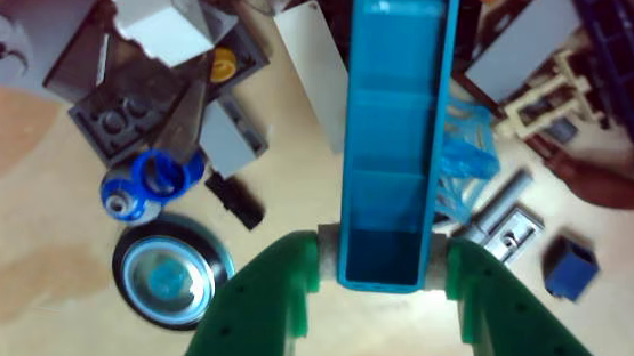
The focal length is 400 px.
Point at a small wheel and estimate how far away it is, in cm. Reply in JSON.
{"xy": [171, 265], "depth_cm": 21.1}
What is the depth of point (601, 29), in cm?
14.7
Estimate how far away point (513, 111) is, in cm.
16.4
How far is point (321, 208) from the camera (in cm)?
19.8
